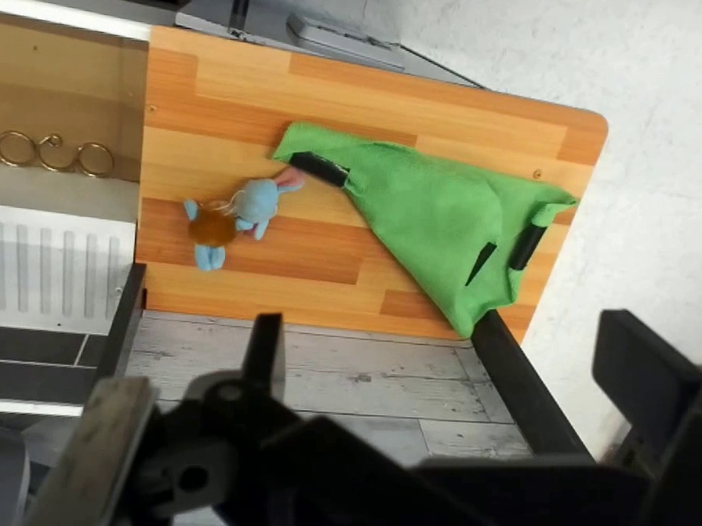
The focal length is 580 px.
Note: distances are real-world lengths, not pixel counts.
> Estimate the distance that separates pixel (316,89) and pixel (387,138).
roughly 0.074 m
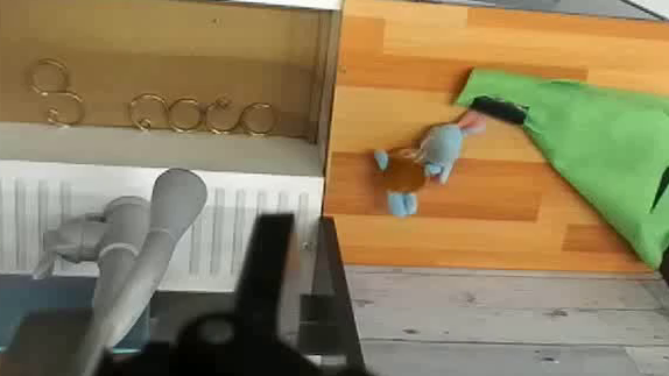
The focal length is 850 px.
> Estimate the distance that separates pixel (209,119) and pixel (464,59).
roughly 0.257 m
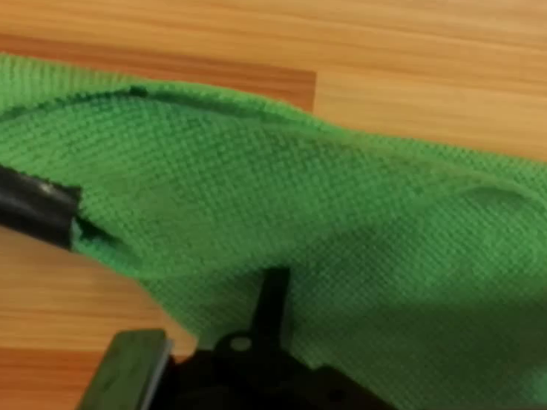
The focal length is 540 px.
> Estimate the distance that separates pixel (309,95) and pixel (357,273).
roughly 0.052 m
